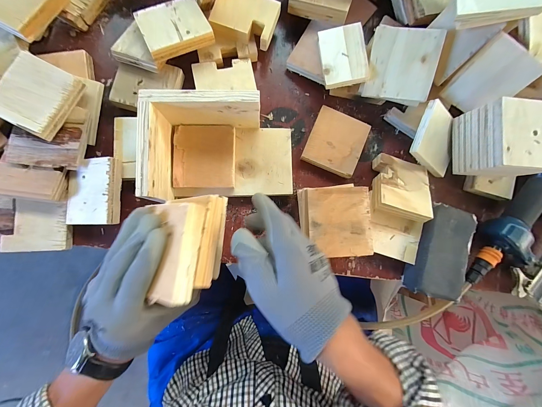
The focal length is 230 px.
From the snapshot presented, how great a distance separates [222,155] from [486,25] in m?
0.39

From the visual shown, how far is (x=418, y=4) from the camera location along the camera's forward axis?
333 mm

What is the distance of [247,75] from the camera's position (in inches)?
14.08

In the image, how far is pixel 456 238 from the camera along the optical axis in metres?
0.35

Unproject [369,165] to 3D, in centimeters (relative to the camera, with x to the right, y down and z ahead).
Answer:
(16.2, -6.2, 38.2)

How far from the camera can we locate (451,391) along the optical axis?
41.9cm

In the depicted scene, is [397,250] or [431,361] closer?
[397,250]

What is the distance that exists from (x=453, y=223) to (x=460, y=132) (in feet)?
0.46

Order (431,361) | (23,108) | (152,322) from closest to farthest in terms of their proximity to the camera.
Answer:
1. (152,322)
2. (23,108)
3. (431,361)

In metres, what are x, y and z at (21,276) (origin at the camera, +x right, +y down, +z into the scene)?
(-0.949, 0.277, 0.880)

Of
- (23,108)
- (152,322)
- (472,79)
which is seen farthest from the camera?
(472,79)

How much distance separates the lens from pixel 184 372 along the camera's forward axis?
1.228ft

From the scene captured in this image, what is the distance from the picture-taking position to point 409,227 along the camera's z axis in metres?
0.36

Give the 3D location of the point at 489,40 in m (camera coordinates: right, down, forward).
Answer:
(0.290, -0.216, 0.308)

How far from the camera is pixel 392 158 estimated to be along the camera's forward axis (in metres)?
0.36

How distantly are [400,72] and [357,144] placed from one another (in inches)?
4.45

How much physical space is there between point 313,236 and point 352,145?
0.17 metres

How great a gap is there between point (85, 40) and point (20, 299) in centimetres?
103.7

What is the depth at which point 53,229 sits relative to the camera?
326 mm

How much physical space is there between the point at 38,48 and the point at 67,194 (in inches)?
9.53

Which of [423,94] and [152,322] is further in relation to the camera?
[423,94]

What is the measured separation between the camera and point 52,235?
32.6 centimetres
